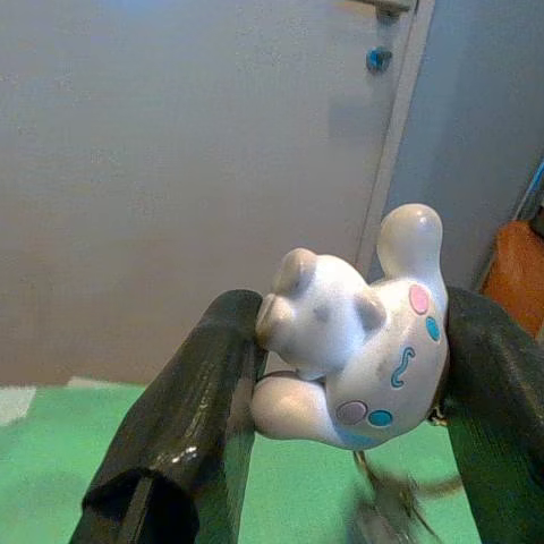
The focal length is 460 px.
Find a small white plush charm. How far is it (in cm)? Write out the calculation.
Pixel: (365, 346)
Opposite edges: (256, 326), (443, 326)
Size in the image = 443 − 256 = 187 px
Actual size ≈ 3.4 cm
Distance from the camera = focal length × actual size / size in the image = 460 × 3.4 / 187 = 8.4 cm
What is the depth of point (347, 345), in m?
0.080
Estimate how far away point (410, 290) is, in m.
0.085
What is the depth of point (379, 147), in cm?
91.5
